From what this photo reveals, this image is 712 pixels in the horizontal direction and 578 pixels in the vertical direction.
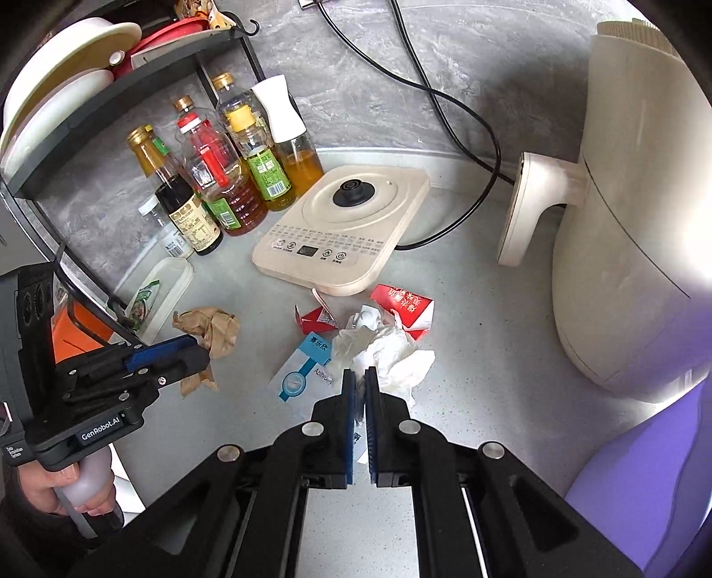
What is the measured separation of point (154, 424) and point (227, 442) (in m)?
0.130

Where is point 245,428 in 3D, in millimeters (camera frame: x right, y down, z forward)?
(-105, 117, 226)

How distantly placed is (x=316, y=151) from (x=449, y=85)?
25.9 cm

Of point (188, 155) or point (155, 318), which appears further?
point (155, 318)

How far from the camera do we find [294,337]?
27.2 cm

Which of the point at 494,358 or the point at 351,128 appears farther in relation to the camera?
the point at 351,128

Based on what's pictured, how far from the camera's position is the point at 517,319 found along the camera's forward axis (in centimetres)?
22.0

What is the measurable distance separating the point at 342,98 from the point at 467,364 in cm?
38.2

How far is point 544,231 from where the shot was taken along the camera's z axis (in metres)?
0.266

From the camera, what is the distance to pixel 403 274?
0.926ft

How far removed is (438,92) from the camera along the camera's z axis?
0.739 ft

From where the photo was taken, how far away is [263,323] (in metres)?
0.293

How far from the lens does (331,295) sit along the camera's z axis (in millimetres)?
290

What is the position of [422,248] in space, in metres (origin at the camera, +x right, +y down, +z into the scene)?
(0.075, -0.064, 0.297)

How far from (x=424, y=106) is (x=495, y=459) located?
1.214 feet

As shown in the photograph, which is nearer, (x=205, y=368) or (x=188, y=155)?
(x=205, y=368)

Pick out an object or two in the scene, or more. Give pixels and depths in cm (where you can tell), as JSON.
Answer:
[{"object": "red carton", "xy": [402, 308], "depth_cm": 23.9}, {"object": "cream air fryer", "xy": [623, 222]}, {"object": "box", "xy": [302, 369], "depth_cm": 22.3}, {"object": "tissue", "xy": [382, 351], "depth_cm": 14.5}, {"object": "purple bin", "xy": [645, 489]}]

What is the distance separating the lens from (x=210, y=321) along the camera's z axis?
0.609 feet
